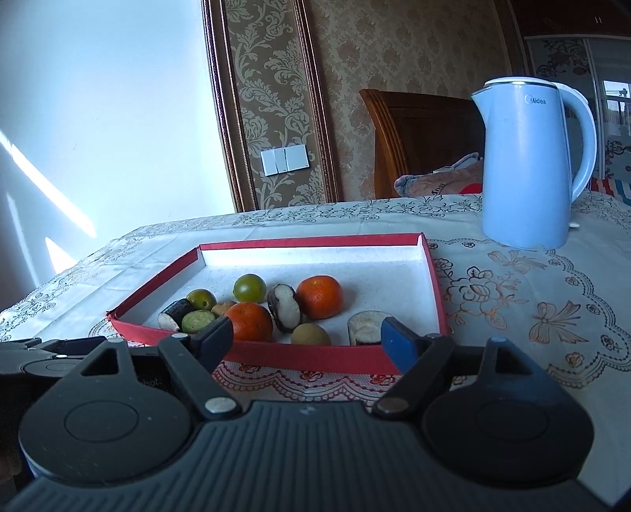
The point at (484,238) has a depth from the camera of 14.5 inches.
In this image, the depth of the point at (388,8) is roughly 43.7 inches.
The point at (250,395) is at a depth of 7.6 inches.
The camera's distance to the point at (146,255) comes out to 21.2 inches.
